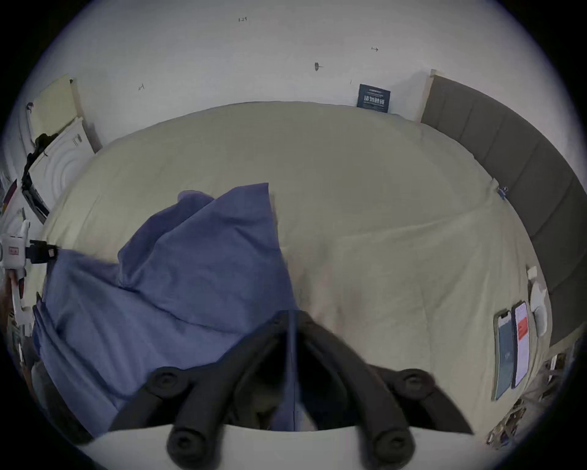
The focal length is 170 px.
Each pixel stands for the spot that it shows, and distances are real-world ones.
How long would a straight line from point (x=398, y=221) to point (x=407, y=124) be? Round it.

60 cm

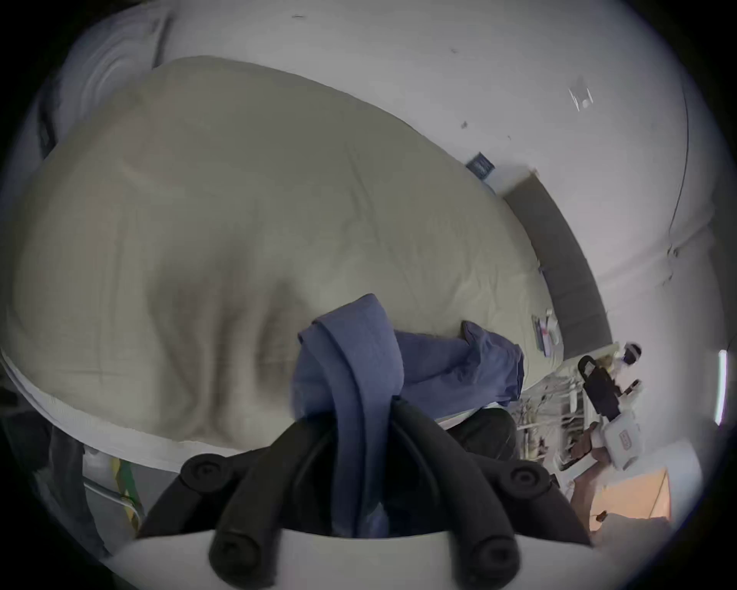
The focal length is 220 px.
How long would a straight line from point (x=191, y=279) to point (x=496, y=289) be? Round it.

65 cm

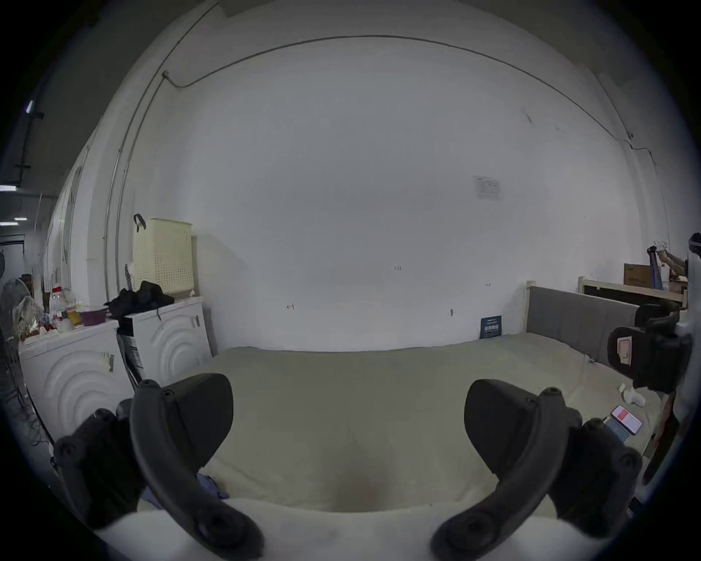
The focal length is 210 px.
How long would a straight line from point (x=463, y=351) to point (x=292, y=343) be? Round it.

103 cm

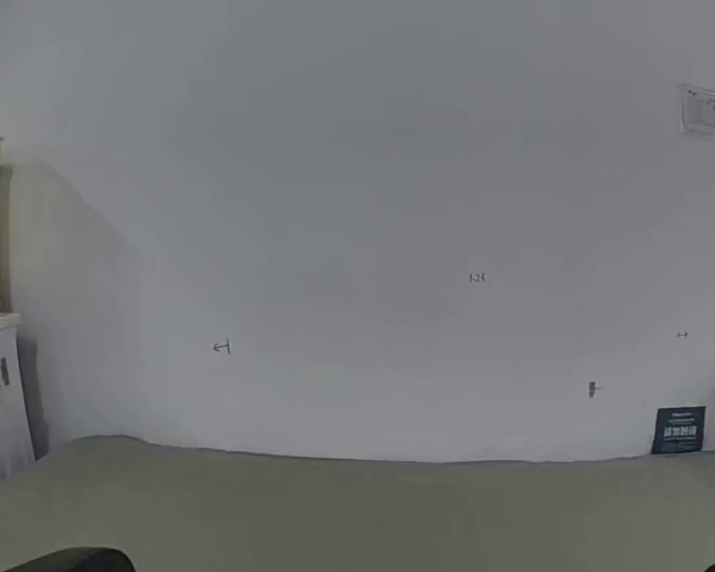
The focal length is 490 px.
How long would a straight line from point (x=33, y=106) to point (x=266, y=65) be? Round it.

75 cm

